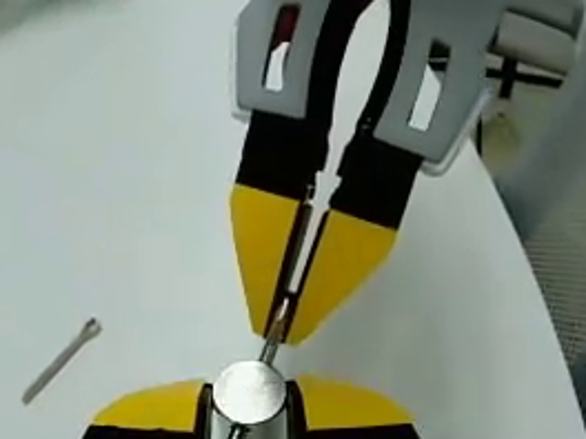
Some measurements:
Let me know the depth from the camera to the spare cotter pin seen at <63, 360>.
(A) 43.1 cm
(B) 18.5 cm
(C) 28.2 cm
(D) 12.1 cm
B
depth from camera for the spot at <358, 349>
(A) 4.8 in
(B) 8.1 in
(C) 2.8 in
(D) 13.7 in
B
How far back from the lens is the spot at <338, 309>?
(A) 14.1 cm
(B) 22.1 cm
B
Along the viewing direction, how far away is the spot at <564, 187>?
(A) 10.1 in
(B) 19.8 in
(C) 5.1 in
A
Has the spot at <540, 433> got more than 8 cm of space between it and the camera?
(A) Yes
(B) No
A
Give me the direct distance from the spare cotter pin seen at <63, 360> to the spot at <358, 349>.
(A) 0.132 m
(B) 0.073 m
A
